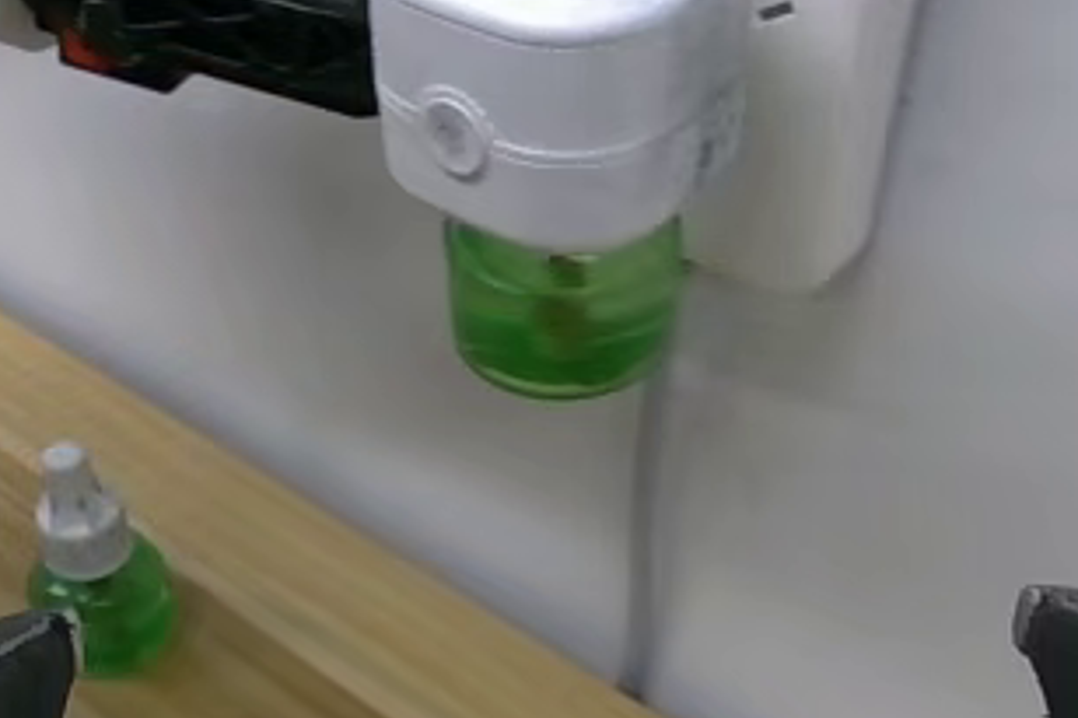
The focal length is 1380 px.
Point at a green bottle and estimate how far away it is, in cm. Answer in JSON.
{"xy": [558, 327], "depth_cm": 25.6}
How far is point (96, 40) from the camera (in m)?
0.27
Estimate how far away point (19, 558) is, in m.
0.46
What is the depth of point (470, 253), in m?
0.25
